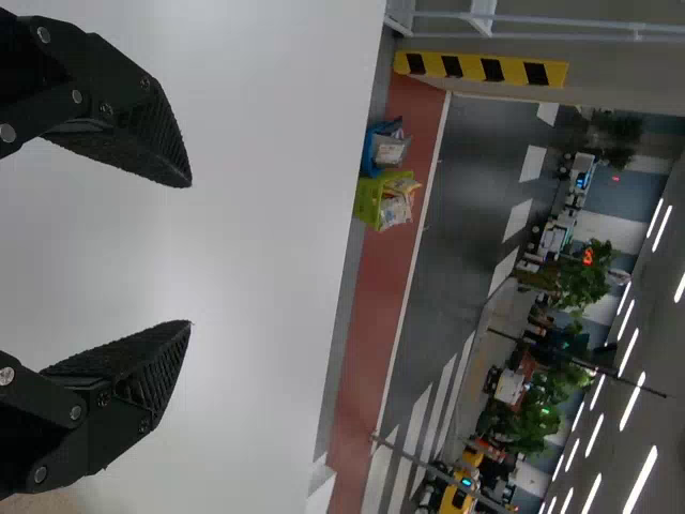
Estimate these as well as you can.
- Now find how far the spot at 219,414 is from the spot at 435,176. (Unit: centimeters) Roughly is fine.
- approx. 290cm
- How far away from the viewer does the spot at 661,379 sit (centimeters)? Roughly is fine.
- approx. 634cm
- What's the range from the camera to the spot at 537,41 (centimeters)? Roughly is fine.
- approx. 173cm
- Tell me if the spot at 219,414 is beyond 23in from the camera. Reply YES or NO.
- NO
